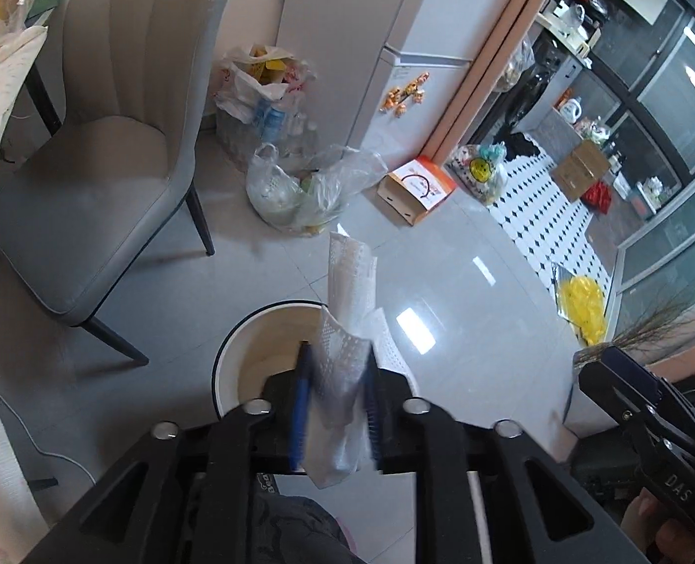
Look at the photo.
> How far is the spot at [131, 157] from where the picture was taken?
16.6 inches
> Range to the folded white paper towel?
4.2 inches
